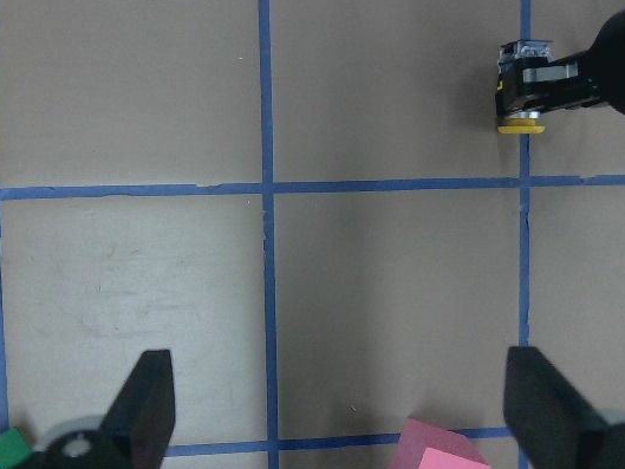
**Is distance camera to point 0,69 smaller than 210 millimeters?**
No.

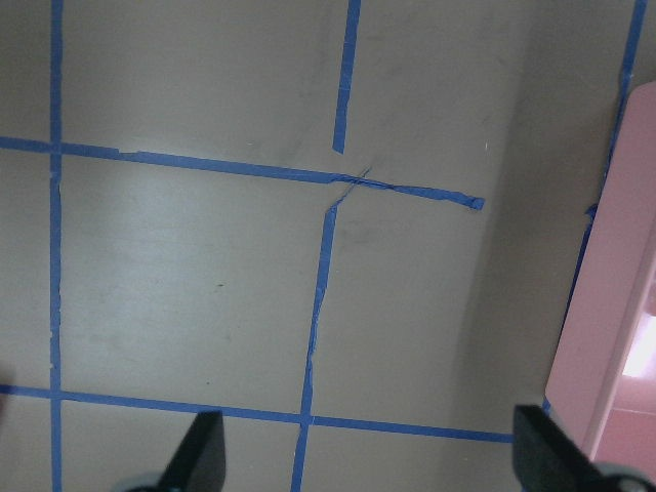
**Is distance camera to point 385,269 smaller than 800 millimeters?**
Yes.

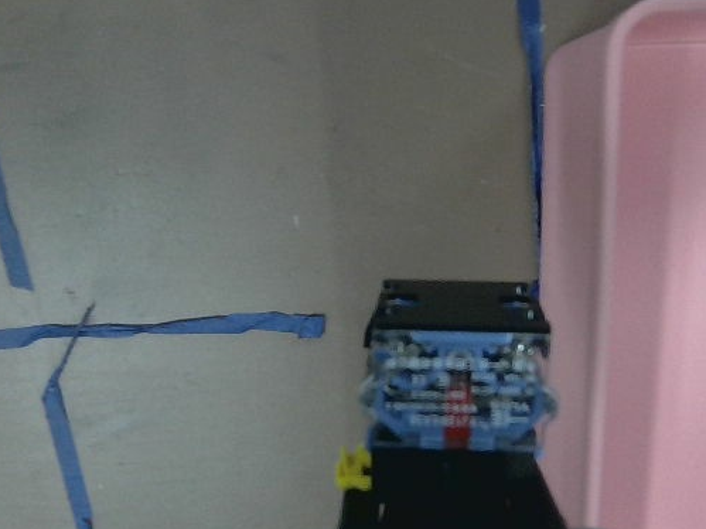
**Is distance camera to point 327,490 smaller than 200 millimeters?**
No.

